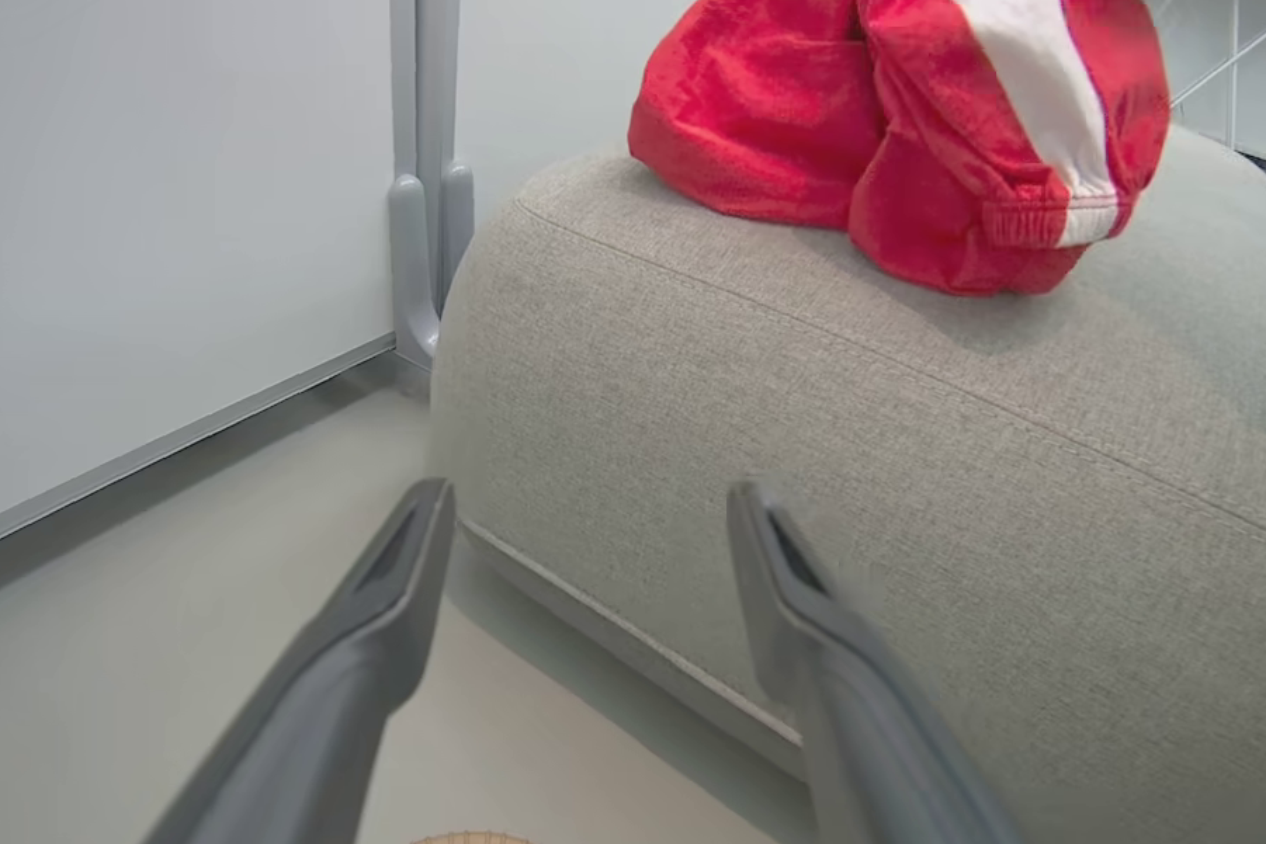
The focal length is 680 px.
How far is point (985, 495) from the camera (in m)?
0.277
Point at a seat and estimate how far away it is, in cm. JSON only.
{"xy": [933, 444], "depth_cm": 28.4}
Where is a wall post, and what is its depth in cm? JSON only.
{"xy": [420, 193], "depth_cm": 64.2}
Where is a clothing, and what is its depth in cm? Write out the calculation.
Pixel: (892, 107)
Edge pixels: (628, 139), (1165, 139)
Span in pixels = 1165 − 628 = 537 px
Real span ≈ 23.1 cm
Distance = focal length × real span / span in pixels = 680 × 23.1 / 537 = 29.3 cm
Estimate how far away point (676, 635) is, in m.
0.398
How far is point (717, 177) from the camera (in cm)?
34.0
